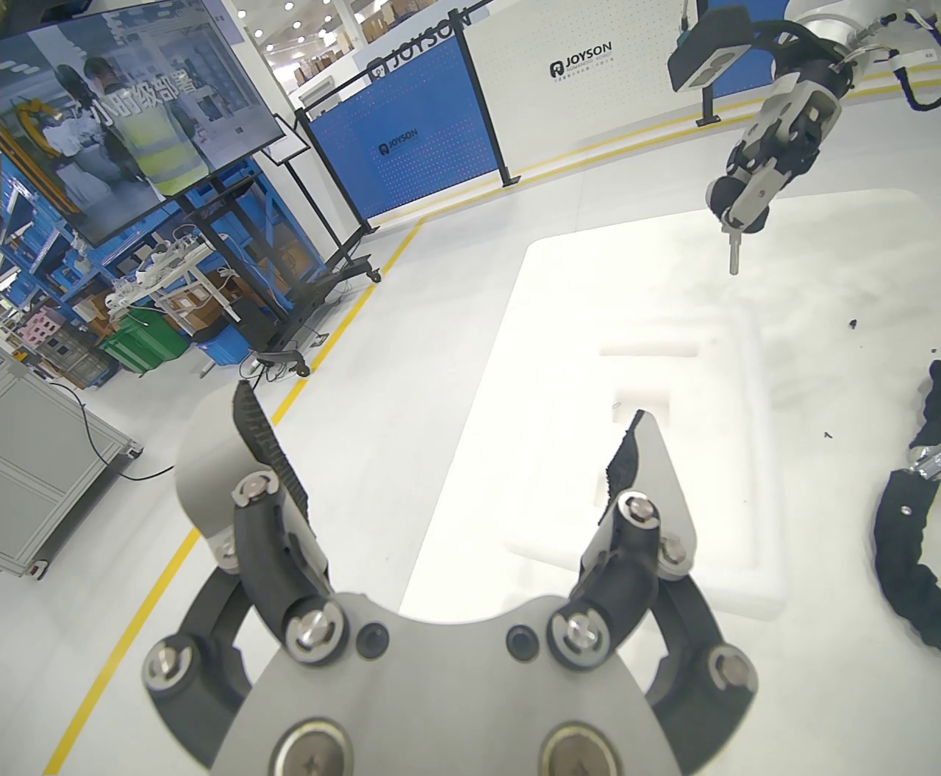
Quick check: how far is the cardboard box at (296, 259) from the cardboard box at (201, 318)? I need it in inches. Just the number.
34.3

